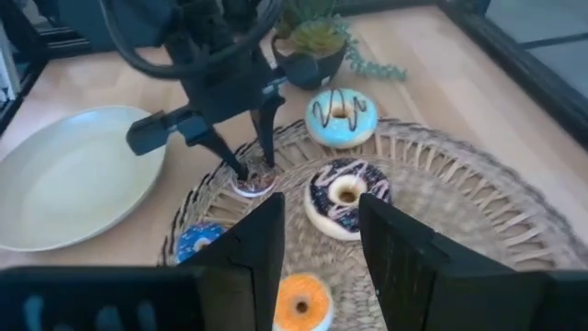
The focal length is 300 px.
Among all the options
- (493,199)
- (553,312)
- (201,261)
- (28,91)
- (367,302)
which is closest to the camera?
(553,312)

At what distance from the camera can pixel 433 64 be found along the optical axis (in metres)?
0.422

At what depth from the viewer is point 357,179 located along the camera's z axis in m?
0.277

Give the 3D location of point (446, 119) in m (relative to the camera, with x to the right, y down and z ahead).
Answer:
(0.188, -0.056, 0.356)

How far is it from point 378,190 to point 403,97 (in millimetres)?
177

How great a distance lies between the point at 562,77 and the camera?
366mm

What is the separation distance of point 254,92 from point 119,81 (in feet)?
1.167

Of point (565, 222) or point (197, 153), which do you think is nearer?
point (565, 222)

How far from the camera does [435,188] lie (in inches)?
11.71

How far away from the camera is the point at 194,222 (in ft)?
0.978

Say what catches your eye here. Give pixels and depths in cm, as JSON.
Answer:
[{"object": "larger dark-iced cream donut", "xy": [346, 194], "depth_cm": 27.9}]

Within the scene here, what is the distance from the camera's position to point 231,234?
0.075m

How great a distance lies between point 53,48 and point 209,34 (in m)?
0.506

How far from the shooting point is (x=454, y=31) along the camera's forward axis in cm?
47.0

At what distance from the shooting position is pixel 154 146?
9.53 inches

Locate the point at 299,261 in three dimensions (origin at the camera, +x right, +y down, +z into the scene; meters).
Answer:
(0.008, 0.085, 0.264)

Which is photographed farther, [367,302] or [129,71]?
[129,71]

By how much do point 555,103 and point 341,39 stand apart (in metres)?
0.263
